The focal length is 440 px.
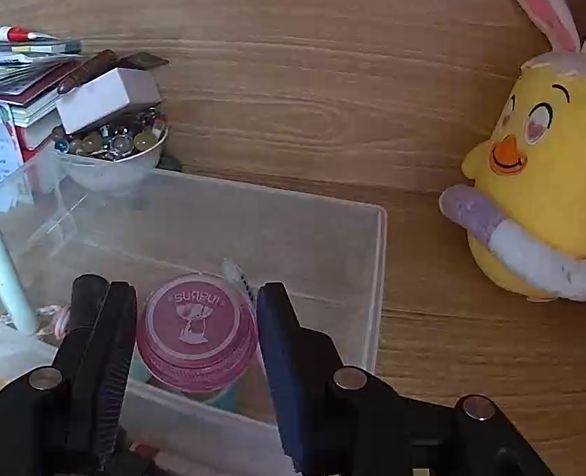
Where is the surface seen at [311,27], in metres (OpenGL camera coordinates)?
(0.022, 0.176, -0.340)

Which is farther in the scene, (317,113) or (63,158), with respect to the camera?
(317,113)

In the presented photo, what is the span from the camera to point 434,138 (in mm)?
386

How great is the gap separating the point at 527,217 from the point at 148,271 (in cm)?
26.7

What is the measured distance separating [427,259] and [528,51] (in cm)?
20.3

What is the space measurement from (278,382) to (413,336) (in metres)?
0.21

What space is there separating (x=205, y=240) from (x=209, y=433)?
0.17 m

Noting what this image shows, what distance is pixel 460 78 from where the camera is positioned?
0.35 metres

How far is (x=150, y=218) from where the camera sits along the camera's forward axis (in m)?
0.31

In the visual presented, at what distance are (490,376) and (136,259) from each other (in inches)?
10.60

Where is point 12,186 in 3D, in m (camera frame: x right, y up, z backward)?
(-0.195, 0.033, -0.258)

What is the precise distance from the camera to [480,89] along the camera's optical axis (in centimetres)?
35.1

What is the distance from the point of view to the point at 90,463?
2.52 inches

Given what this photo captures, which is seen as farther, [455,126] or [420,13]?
[455,126]

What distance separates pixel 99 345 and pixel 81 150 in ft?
1.00

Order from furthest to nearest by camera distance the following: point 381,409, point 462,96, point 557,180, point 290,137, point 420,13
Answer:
point 290,137, point 462,96, point 420,13, point 557,180, point 381,409

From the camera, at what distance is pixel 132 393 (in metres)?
0.16

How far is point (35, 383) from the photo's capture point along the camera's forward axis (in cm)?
6.9

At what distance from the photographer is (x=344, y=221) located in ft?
0.90

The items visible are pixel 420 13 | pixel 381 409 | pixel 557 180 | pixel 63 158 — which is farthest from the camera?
pixel 420 13

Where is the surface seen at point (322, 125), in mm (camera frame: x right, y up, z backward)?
(29, 102, -394)

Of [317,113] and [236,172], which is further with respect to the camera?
[236,172]

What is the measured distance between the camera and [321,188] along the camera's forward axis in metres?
0.42
